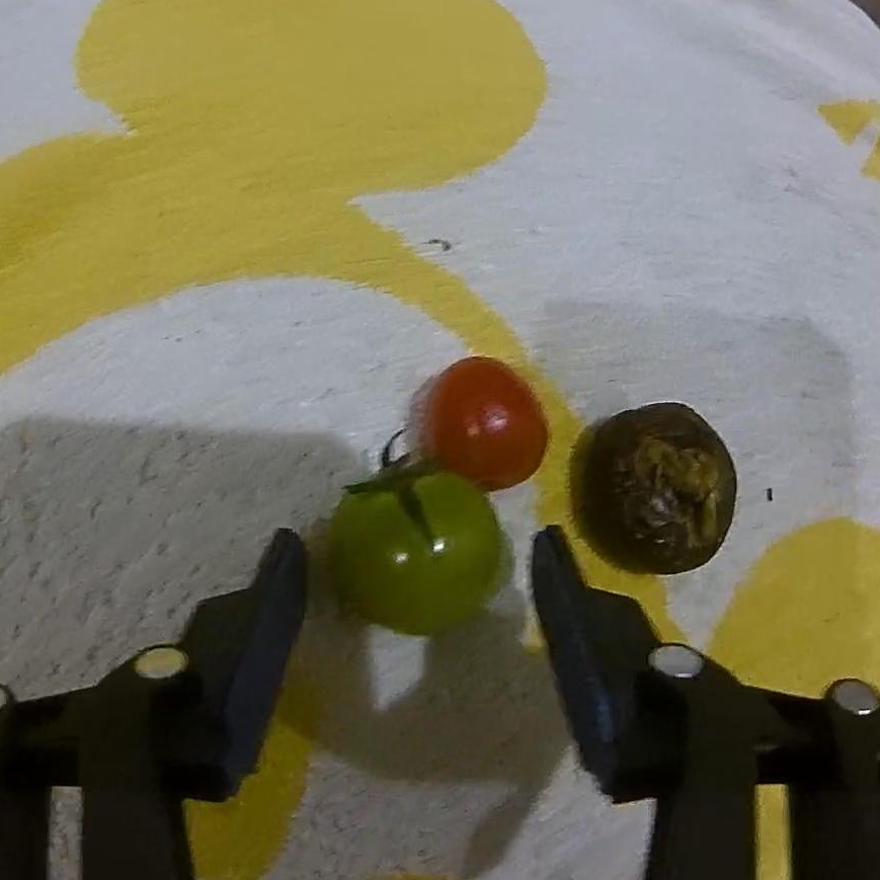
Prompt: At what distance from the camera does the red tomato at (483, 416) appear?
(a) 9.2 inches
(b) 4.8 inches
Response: (b) 4.8 inches

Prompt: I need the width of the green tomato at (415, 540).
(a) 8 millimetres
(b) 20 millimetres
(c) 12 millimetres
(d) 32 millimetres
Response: (d) 32 millimetres

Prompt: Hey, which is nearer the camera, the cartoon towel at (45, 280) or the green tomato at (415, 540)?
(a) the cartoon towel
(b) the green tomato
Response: (b) the green tomato

